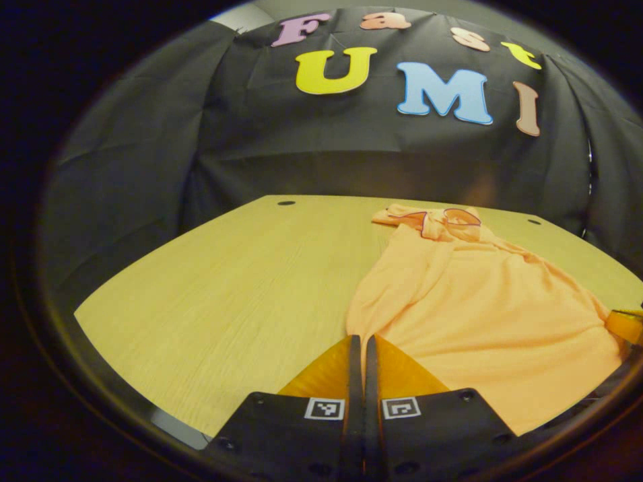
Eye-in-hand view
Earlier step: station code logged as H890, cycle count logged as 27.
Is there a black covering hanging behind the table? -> Yes, there is.
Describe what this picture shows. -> A gripper with black and orange fingers is at a piece of orange clothing on a light wooden table, with colourful letters on a dark backdrop behind.
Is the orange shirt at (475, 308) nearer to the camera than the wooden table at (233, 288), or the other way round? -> The orange shirt.
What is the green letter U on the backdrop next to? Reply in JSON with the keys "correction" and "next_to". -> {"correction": "the letter U is yellow, not green", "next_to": "a blue letter M"}
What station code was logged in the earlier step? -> H890
